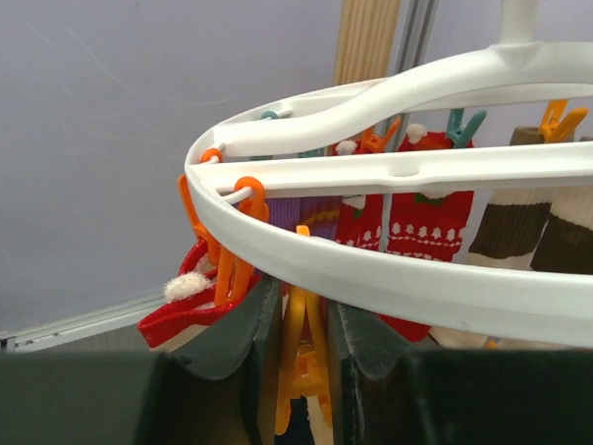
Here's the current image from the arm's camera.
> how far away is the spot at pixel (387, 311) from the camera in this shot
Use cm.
approximately 10.7 centimetres
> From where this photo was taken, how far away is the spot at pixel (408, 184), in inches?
approximately 6.2 inches
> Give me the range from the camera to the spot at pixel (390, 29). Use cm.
approximately 36.5 centimetres
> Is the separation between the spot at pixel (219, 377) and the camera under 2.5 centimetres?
nope
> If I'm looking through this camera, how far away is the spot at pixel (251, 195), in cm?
approximately 17.2 centimetres
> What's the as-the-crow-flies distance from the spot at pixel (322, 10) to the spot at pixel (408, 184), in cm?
approximately 47.0 centimetres
